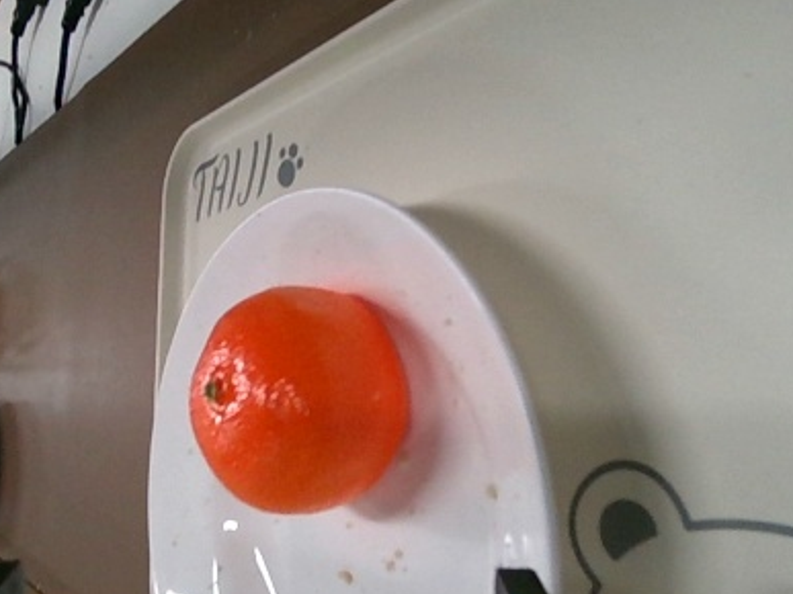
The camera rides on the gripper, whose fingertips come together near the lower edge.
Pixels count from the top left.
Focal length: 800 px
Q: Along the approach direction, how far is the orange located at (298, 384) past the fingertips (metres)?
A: Approximately 0.075 metres
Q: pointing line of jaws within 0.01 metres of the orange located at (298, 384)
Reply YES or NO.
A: NO
